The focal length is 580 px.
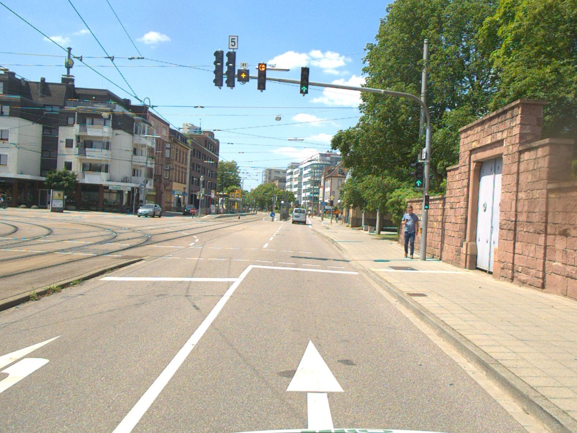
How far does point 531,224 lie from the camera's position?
38.9 feet

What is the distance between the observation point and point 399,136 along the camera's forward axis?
99.2ft

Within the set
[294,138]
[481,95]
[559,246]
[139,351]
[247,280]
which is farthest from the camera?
[294,138]

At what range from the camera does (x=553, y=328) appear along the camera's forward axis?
277 inches

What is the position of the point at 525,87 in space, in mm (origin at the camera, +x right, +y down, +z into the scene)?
(7639, -3958, 18373)

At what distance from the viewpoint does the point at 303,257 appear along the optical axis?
730 inches

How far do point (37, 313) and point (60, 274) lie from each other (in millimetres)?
3821

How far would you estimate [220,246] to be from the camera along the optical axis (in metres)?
21.9

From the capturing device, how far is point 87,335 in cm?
686

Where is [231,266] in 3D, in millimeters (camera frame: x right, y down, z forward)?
(-1395, 1178, 14359)

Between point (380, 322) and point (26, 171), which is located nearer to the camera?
point (380, 322)

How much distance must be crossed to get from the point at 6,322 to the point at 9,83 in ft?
242

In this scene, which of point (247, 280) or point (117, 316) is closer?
point (117, 316)

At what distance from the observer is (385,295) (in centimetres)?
1077

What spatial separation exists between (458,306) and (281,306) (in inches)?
106

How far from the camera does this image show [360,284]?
39.8 ft

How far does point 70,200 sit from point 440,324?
74439 mm

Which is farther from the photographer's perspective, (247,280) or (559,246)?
(247,280)

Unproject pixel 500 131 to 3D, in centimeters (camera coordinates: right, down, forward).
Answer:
(511, -195, 1381)

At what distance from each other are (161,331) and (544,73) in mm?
15241

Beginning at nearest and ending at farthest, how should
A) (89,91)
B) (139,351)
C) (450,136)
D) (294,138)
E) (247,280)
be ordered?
1. (139,351)
2. (247,280)
3. (450,136)
4. (294,138)
5. (89,91)

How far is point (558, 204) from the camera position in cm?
1058

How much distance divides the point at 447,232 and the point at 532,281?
6.99 meters
